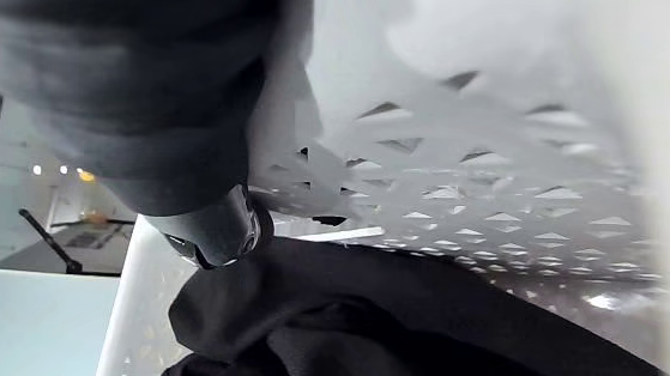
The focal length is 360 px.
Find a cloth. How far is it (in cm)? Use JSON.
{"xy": [329, 346], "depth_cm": 13.3}
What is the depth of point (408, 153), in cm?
7.3
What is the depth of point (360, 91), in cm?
5.9
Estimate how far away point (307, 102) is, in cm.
6.6
